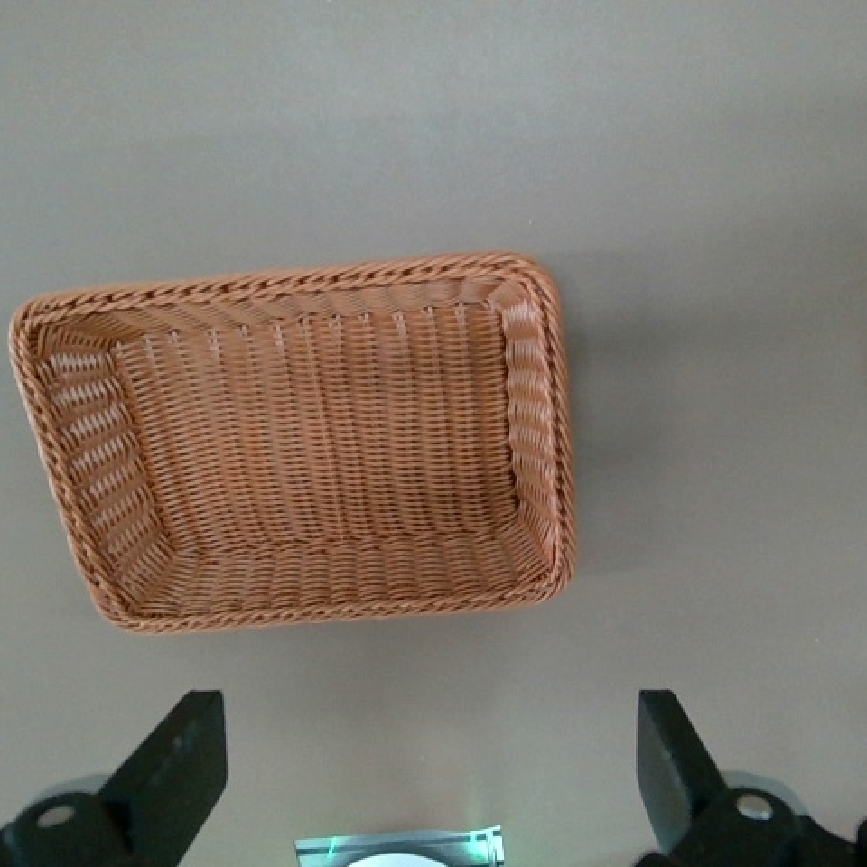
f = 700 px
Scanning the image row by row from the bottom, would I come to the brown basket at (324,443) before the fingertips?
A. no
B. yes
A
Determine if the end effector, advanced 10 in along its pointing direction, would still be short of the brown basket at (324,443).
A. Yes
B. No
A
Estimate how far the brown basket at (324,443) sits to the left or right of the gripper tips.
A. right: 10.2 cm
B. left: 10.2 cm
B
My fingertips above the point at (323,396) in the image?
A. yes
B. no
B
